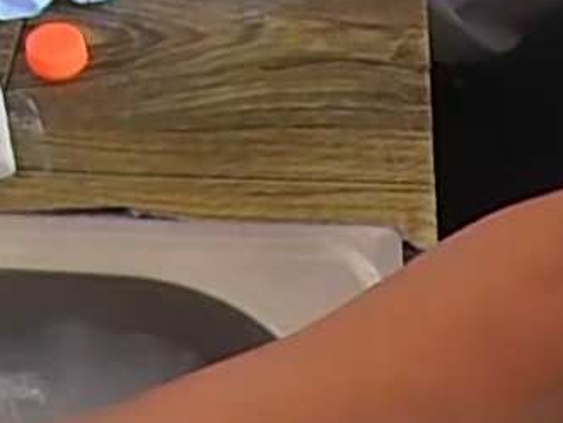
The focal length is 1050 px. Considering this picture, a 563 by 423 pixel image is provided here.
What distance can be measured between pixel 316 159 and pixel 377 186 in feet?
0.11

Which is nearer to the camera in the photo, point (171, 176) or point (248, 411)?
point (248, 411)

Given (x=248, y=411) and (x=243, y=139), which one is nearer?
(x=248, y=411)

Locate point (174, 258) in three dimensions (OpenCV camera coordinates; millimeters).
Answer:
(-48, 21, 473)

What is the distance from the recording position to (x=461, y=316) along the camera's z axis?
360 mm

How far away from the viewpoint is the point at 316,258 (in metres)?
0.47

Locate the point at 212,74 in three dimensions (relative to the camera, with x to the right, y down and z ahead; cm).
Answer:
(-3.6, -7.1, 55.8)

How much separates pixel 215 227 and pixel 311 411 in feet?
0.45

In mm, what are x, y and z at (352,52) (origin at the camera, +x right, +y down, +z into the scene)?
(37, -84, 574)

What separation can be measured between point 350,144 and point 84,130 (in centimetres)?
13.3

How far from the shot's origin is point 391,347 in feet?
1.19

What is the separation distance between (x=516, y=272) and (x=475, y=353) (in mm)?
31

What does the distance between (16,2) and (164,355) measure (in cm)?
21.9

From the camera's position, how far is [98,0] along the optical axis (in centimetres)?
59.0

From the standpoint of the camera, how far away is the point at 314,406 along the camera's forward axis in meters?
0.37

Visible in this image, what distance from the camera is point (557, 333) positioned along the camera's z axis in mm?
350

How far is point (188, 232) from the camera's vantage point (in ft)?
1.57

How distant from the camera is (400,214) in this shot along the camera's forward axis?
49.7cm

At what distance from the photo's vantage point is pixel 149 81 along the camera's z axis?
0.55 m

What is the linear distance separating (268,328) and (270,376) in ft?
0.30
